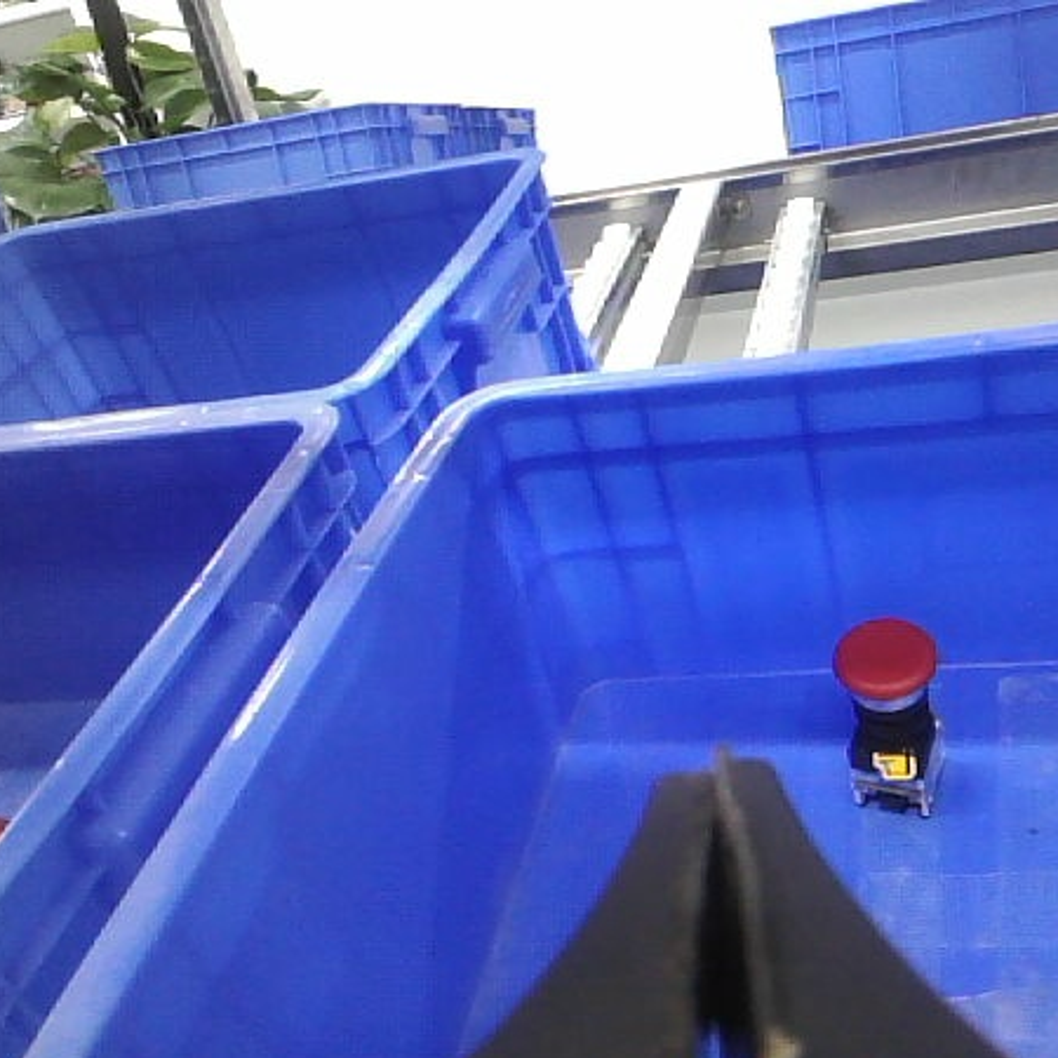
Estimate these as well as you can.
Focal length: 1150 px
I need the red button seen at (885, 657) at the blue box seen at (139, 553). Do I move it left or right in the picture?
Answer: Left.
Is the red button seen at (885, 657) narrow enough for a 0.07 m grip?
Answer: Yes.
